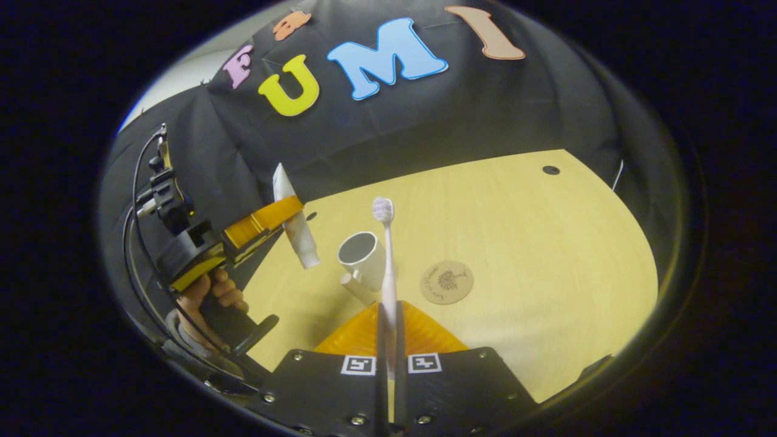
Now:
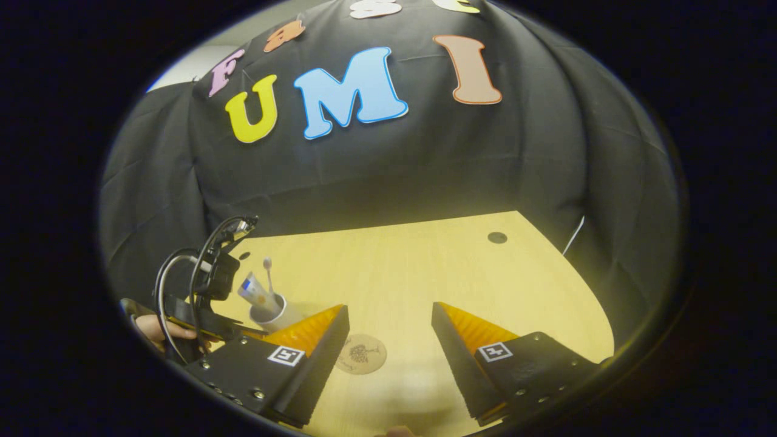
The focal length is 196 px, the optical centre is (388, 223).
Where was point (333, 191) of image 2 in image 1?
[392, 142]
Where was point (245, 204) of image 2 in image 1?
[303, 170]
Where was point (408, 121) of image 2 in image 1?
[450, 75]
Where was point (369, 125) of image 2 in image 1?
[415, 81]
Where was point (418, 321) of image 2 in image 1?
[497, 241]
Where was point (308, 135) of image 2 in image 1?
[357, 96]
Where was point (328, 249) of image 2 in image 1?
[398, 193]
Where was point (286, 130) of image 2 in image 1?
[331, 97]
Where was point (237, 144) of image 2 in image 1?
[282, 120]
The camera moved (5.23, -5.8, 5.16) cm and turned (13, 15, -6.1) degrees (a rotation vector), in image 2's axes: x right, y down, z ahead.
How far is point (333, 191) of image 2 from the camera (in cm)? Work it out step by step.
Match in image 1: (392, 142)
Lens distortion: too large to triangulate
Estimated depth ≈ 64.4 cm
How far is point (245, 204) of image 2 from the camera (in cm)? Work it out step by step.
Match in image 1: (303, 170)
Lens distortion: too large to triangulate
Estimated depth ≈ 72.5 cm
